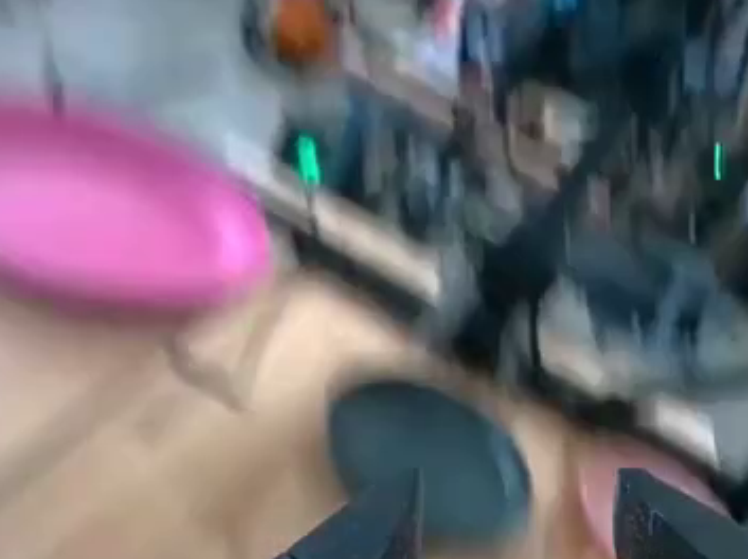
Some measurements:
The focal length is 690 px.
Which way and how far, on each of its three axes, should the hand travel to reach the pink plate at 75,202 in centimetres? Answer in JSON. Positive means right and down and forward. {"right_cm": -24.4, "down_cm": -1.7, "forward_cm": 32.2}
